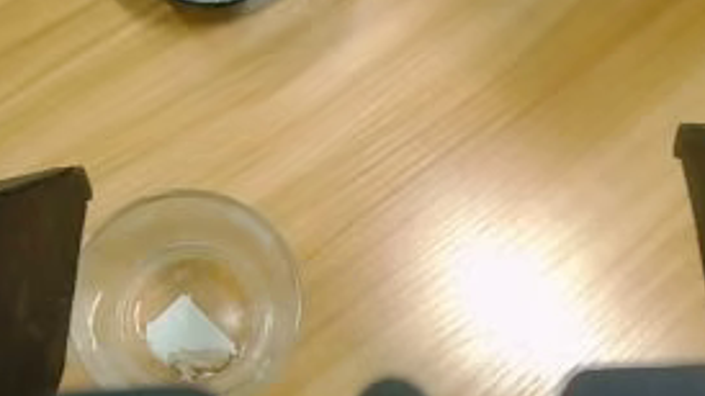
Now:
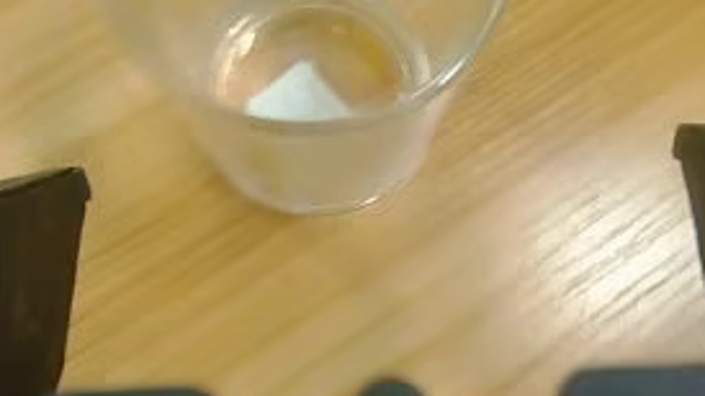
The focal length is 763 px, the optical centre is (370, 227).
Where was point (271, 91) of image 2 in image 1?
[161, 318]
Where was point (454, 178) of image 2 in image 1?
[287, 370]
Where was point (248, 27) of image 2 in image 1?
[143, 273]
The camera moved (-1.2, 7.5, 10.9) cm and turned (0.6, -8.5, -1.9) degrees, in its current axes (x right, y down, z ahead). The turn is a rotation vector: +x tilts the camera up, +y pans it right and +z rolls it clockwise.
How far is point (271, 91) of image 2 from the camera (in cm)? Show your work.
Same point in image 1: (161, 318)
Lens distortion: small
Without the rotation = (161, 318) rotated by (-0.6, 8.5, 1.9) degrees = (276, 318)
Disparity in y = 318 - 91 = 227 px
Pixels from centre = 318 - 227 = 91 px
Depth = (focal length * move down - pixels from centre * move ahead) / disparity = (763 * 7.5 - 91 * 10.9) / 227 = (5722.5 - 991.9) / 227 = 4730.6 / 227 = 20.8 cm
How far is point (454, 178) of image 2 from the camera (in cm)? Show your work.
Same point in image 1: (287, 370)
Lens distortion: small
Without the rotation = (287, 370) rotated by (-0.6, 8.5, 1.9) degrees = (396, 377)
Disparity in y = 377 - 178 = 199 px
Pixels from centre = 377 - 227 = 150 px
Depth = (focal length * move down - pixels from centre * move ahead) / disparity = (763 * 7.5 - 150 * 10.9) / 199 = (5722.5 - 1635) / 199 = 4087.5 / 199 = 20.5 cm
